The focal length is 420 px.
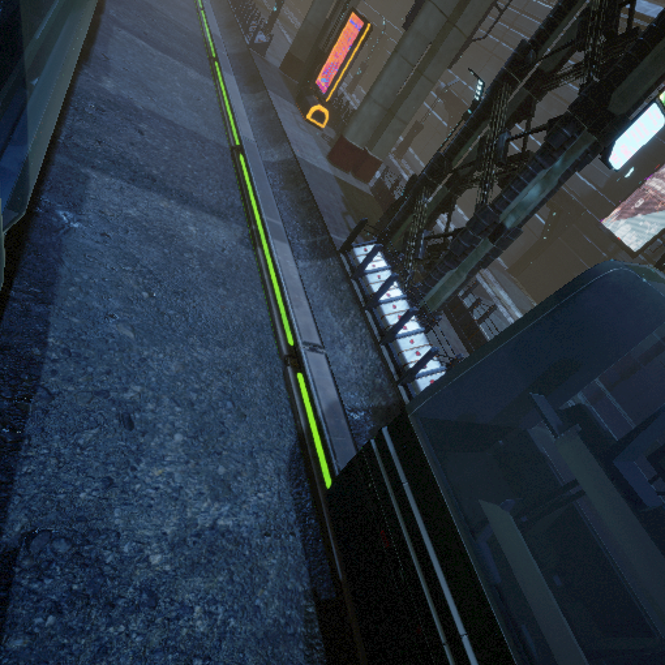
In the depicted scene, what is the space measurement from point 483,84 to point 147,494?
41.9 feet

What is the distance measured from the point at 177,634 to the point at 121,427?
2.88 metres

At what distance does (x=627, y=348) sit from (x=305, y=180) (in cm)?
1225

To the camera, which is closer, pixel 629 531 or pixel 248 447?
pixel 629 531

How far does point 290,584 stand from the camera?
6143mm

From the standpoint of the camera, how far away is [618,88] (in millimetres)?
7797

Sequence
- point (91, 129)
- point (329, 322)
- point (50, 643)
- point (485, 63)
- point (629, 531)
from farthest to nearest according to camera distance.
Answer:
point (485, 63), point (91, 129), point (329, 322), point (50, 643), point (629, 531)

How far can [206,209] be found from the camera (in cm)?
1200

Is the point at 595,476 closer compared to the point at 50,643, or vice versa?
the point at 595,476

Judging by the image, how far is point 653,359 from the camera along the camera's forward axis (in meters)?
17.2

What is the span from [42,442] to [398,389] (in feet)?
20.4

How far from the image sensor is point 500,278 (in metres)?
21.3

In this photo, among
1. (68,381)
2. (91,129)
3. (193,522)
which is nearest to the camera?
(193,522)

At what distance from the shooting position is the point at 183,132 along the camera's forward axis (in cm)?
1455

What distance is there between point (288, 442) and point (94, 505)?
3.24m

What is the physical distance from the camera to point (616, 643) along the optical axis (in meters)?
4.30

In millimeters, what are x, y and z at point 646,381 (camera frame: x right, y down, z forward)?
(13869, 2165, 17415)

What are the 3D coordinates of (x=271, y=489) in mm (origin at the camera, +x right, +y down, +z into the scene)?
(-988, 2631, 7053)

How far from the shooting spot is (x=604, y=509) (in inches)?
126

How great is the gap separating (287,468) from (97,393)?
3276 millimetres

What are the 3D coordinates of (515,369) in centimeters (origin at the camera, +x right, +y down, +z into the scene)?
(213, 43, 467)

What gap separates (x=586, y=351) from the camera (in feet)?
15.8

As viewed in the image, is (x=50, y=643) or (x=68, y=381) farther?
(x=68, y=381)
